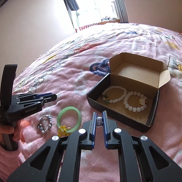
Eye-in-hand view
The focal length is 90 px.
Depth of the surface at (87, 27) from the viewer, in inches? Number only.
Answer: 71.6
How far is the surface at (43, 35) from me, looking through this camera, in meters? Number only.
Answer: 1.291
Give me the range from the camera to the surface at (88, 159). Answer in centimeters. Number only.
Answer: 13.3
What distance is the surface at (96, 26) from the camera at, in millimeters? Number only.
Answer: 1106
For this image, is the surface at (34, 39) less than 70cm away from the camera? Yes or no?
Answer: No
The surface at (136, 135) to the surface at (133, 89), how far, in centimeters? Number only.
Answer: 12.0
